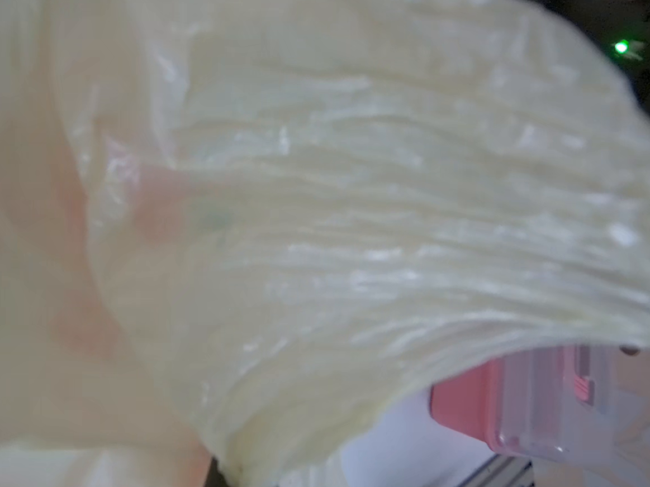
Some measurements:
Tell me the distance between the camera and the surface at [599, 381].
~0.48 m

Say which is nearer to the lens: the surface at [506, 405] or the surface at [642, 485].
the surface at [506, 405]

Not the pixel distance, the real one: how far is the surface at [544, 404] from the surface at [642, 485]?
~0.26 m

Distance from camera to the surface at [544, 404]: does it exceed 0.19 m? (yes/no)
yes

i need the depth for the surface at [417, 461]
~0.46 m

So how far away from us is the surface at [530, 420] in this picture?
~0.42 m

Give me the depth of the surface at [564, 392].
~0.43 m

